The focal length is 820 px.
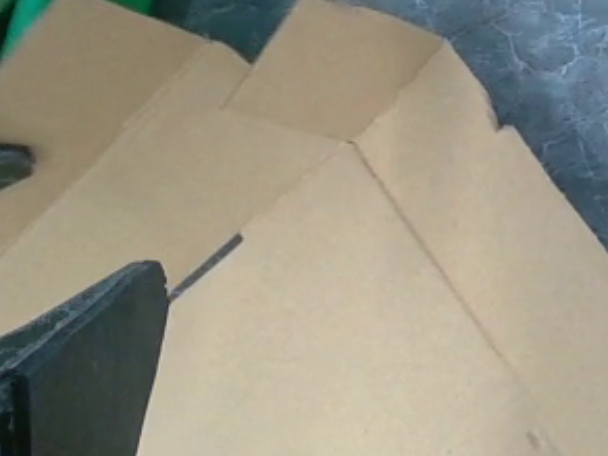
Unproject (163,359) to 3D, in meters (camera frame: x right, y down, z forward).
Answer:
(-0.059, 0.056, 0.363)

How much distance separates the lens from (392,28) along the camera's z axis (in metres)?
0.276

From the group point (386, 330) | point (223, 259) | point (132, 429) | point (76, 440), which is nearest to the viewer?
point (76, 440)

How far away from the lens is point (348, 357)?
321 millimetres

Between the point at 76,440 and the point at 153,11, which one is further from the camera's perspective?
the point at 153,11

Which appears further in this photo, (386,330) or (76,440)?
(386,330)

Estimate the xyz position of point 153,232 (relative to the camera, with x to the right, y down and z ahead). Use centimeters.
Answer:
(-5.8, 0.1, 33.1)

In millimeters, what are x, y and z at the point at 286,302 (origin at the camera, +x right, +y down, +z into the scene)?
(-6, 30, 334)

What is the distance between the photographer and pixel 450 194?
0.988 ft

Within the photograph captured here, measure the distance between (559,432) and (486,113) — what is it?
11.7cm

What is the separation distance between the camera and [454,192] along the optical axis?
300 millimetres

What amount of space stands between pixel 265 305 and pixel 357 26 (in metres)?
0.126

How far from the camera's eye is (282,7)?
13.21 inches

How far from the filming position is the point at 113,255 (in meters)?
0.334

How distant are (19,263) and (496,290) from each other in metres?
0.178

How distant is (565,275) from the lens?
28.1 cm

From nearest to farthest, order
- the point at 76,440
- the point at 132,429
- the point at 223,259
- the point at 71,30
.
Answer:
the point at 76,440 < the point at 132,429 < the point at 71,30 < the point at 223,259

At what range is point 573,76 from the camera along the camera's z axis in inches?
11.00

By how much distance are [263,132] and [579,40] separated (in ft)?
0.392

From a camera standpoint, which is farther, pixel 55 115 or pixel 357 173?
pixel 357 173

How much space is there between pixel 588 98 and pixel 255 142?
0.122m

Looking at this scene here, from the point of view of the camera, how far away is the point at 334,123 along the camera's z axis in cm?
30.8

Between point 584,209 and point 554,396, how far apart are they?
67 mm
